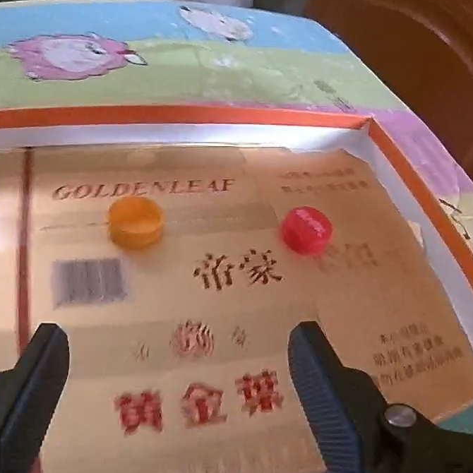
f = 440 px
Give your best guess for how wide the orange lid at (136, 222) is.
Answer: 0.030 meters
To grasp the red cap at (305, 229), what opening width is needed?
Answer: 0.029 meters
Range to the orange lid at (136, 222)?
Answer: 0.227 meters
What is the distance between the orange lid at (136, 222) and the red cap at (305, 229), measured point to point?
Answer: 0.095 meters
